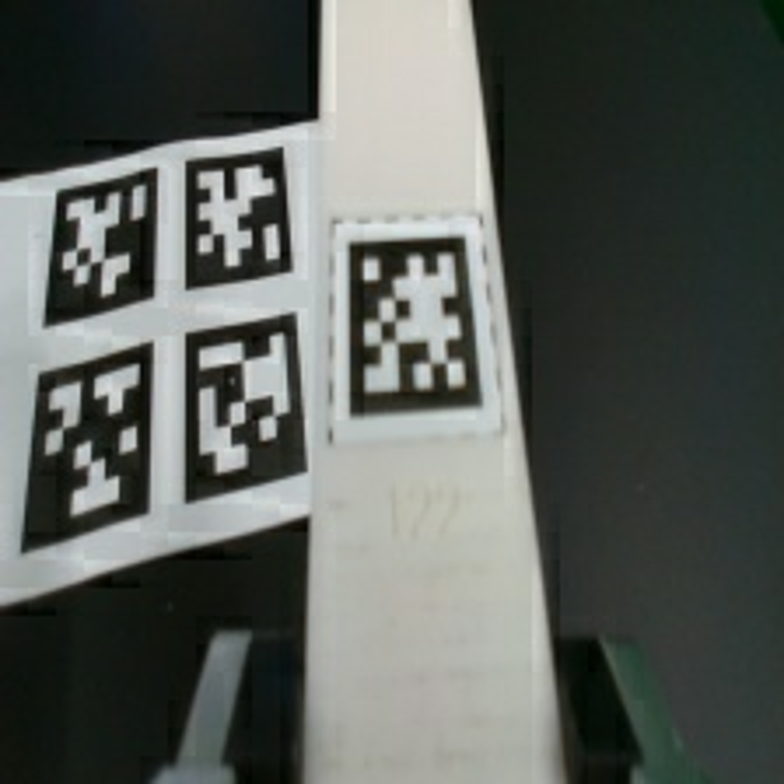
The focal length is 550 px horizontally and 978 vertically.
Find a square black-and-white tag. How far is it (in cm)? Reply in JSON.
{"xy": [92, 432], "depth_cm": 22.3}
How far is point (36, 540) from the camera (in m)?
0.21
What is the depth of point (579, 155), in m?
0.28
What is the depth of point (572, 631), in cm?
20.6
